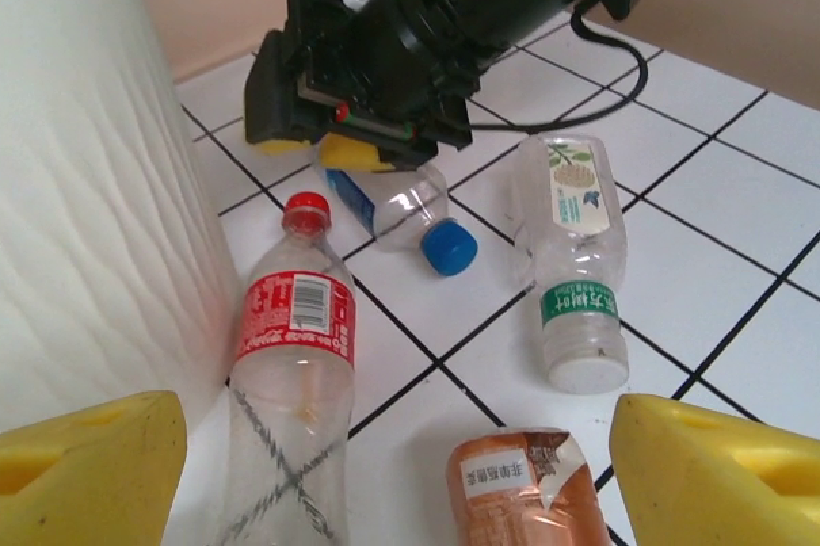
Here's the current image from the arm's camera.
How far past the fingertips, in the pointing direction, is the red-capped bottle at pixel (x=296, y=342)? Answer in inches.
roughly 5.3 inches
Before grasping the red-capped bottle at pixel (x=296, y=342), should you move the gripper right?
no
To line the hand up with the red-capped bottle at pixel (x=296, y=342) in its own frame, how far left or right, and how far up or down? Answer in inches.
left: 1.8 inches and down: 3.6 inches
